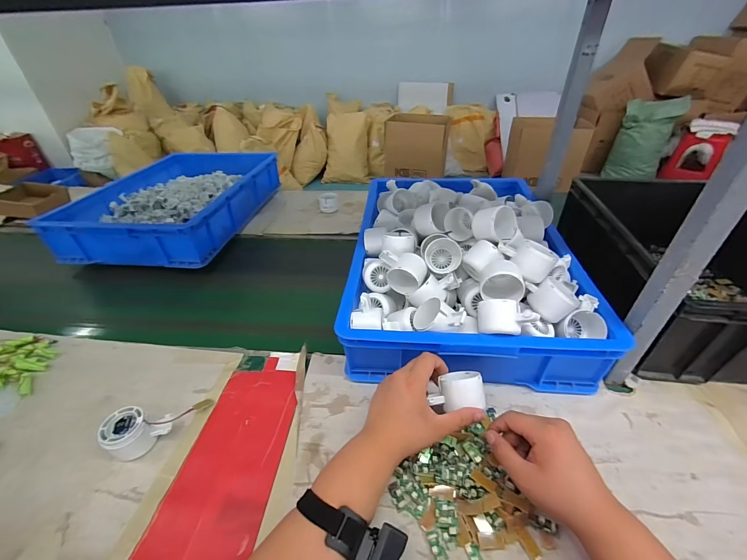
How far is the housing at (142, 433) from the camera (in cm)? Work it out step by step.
Edges: (124, 461), (210, 398)
Real span ≈ 15.8 cm
Span in the image = √((210 − 124)² + (461 − 398)²) = 107 px
Focal length ≈ 330 px
Depth = focal length × real span / span in the image = 330 × 15.8 / 107 = 48.7 cm
